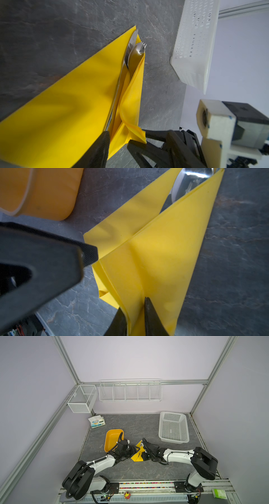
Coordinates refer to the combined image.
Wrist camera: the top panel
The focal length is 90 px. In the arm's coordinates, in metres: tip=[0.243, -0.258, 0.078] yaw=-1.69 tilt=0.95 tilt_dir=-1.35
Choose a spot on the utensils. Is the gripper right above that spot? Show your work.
Utensils: pixel (136, 55)
Where the gripper would land: (99, 116)
Error right in the image ≈ 0.064 m
Error up in the image ≈ 0.079 m
Image right, in the arm's axes = (cos(yaw), sin(yaw)) = (cos(-1.69), sin(-1.69)) = (-0.119, -0.993)
Image up, in the arm's axes = (-sin(yaw), cos(yaw)) = (0.993, -0.119)
Move = error right · image right + error up · image up = 0.064 · (-0.119, -0.993) + 0.079 · (0.993, -0.119) = (0.071, -0.073) m
Target = tip + move = (0.243, -0.258) + (0.071, -0.073) = (0.314, -0.331) m
Length of the move = √(0.071² + (-0.073)²) = 0.102 m
Lined up (within 0.02 m)? 0.102 ≥ 0.02, so no
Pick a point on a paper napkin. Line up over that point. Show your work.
Paper napkin: pixel (65, 109)
Where the gripper would land: (99, 116)
Error right in the image ≈ -0.036 m
Error up in the image ≈ 0.024 m
Image right, in the arm's axes = (cos(yaw), sin(yaw)) = (cos(-1.69), sin(-1.69)) = (-0.119, -0.993)
Image up, in the arm's axes = (-sin(yaw), cos(yaw)) = (0.993, -0.119)
Move = error right · image right + error up · image up = -0.036 · (-0.119, -0.993) + 0.024 · (0.993, -0.119) = (0.028, 0.033) m
Target = tip + move = (0.243, -0.258) + (0.028, 0.033) = (0.271, -0.225) m
Length of the move = √(0.028² + 0.033²) = 0.043 m
Lined up before moving (within 0.02 m)? 0.043 ≥ 0.02, so no
